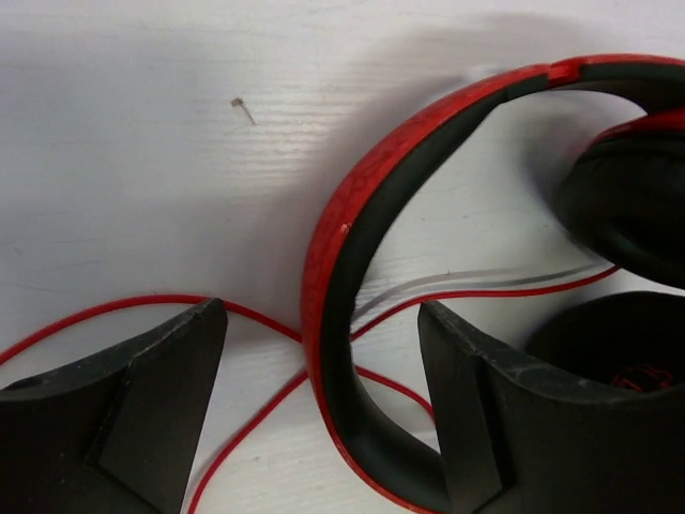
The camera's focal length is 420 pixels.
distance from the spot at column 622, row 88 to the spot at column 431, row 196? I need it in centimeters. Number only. 7.1
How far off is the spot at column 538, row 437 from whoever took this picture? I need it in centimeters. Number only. 6.2
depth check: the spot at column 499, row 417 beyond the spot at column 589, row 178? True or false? False
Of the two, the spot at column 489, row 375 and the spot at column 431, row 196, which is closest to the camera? spot at column 489, row 375
